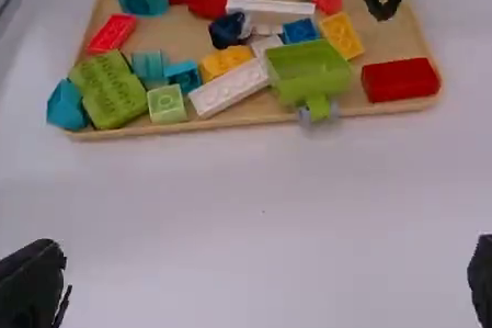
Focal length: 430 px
Splitting the image down the middle, would the left piece hold more or less of the dark red block at (400, 79) than the right piece?
=> less
If the dark red block at (400, 79) is struck on the side facing toward the paler yellow block at (215, 65), which way does it get knocked from the camera's view, left or right?
=> right
